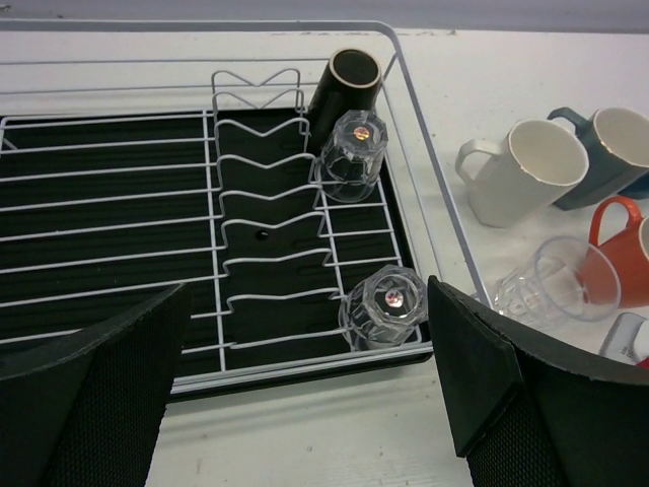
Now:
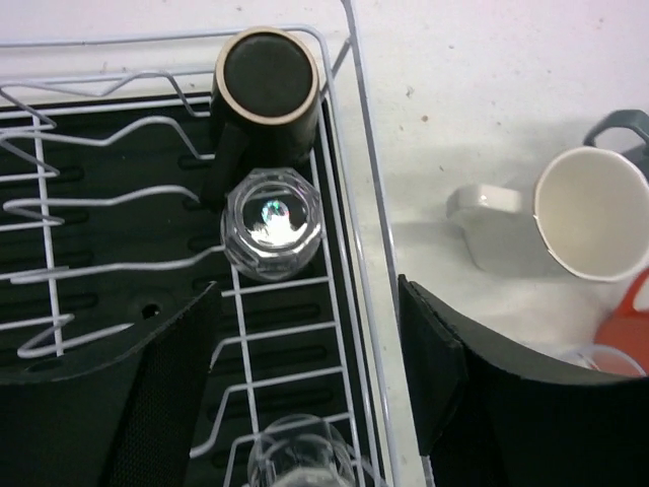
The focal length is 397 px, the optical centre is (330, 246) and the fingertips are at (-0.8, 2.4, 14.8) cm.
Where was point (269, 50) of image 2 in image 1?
[355, 56]
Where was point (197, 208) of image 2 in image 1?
[292, 172]
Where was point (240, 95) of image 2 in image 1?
[341, 75]
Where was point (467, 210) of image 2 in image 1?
[469, 157]
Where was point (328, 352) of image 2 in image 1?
[386, 247]
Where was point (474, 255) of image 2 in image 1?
[478, 214]
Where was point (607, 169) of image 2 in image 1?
[550, 131]
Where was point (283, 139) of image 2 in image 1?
[361, 103]
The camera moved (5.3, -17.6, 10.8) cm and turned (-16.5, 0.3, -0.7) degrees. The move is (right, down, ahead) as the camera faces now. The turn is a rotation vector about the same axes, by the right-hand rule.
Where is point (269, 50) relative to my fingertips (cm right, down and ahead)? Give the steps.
Same point in image 1: (355, 56)
Lens distortion: small
Without the rotation = (355, 56) rotated by (16.5, -0.3, 0.7) degrees = (362, -112)
Parallax in y = -112 − 50 = -162 px
Pixels from centre = -112 − 246 = -358 px
Depth = (focal length × move down − pixels from centre × move ahead) ÷ parallax = (397 × (-17.6) − (-358) × 10.8) ÷ (-162) = (-6987.2 − (-3866.4)) ÷ (-162) = -3120.8 ÷ (-162) = 19.3 cm
Right of the camera = (x − centre x) × depth ÷ focal length = (269 − 330) × 19.3 ÷ 397 = -3.0 cm
Down from the camera = (y − centre y) × depth ÷ focal length = (50 − 246) × 19.3 ÷ 397 = -9.5 cm
Offset = (right, down, depth) − fingertips = (-3.0, -9.5, 19.3) − (-0.8, 2.4, 14.8) = (-2.2, -11.9, 4.5) cm
Between the fingers? no
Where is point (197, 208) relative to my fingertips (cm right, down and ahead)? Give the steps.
Same point in image 1: (292, 172)
Lens distortion: small
Without the rotation = (292, 172) rotated by (16.5, -0.3, 0.7) degrees = (288, 43)
Parallax in y = 43 − 208 = -165 px
Pixels from centre = 43 − 246 = -203 px
Depth = (focal length × move down − pixels from centre × move ahead) ÷ parallax = (397 × (-17.6) − (-203) × 10.8) ÷ (-165) = (-6987.2 − (-2192.4)) ÷ (-165) = -4794.8 ÷ (-165) = 29.1 cm
Right of the camera ≈ -9.9 cm
Down from the camera ≈ -2.8 cm
Offset = (right, down, depth) − fingertips = (-9.9, -2.8, 29.1) − (-0.8, 2.4, 14.8) = (-9.1, -5.2, 14.3) cm
Between the fingers? no
